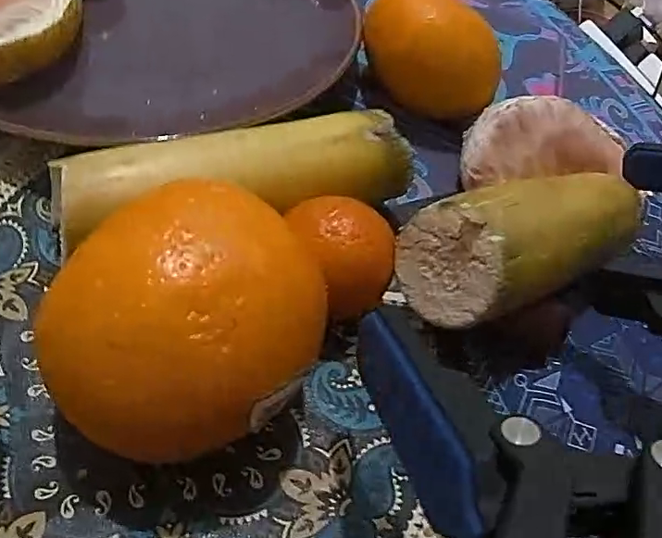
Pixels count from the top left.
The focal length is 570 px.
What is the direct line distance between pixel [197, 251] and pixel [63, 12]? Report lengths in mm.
150 mm.

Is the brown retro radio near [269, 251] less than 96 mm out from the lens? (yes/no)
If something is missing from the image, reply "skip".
skip

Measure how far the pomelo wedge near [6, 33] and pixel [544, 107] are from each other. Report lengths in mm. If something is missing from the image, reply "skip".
208 mm.

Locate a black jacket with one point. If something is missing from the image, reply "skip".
skip

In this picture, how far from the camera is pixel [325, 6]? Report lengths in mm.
247 mm.

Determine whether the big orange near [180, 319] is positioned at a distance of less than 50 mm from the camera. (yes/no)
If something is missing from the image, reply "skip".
No.

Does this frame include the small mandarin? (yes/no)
Yes.

